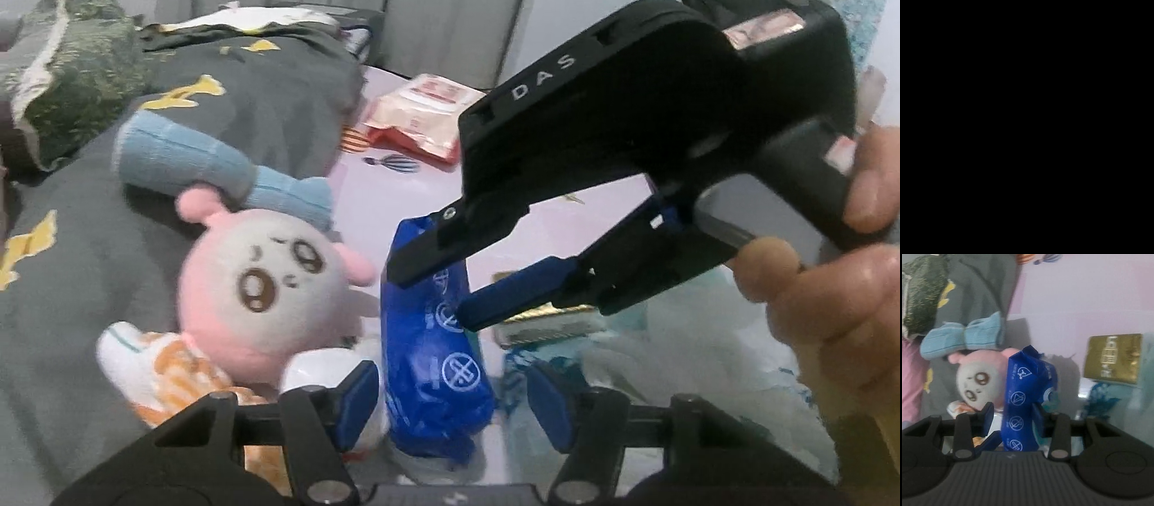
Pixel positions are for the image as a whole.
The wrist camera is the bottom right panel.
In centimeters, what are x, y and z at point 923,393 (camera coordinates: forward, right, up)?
(34.9, -26.2, -3.8)

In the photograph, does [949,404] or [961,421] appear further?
[949,404]

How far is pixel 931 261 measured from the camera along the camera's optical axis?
402 millimetres

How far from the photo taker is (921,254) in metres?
1.525

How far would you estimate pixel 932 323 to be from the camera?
406 millimetres

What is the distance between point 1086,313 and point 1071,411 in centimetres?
14.6

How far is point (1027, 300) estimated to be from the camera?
0.278m

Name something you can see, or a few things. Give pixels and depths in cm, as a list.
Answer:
- gold foil packet (1113, 359): 16.0 cm
- pack (1020, 400): 12.1 cm

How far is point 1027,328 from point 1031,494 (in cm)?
26.3

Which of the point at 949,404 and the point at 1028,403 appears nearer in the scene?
the point at 1028,403

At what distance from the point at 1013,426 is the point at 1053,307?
0.211m

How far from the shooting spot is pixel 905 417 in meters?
0.330

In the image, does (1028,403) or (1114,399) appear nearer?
(1028,403)

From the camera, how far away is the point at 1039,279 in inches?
10.58

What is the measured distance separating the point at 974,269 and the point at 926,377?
29.4 cm

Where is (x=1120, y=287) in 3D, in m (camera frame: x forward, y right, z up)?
(0.190, 0.145, 0.136)

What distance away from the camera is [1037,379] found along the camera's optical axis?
4.92 inches

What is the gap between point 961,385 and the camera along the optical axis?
0.752 feet
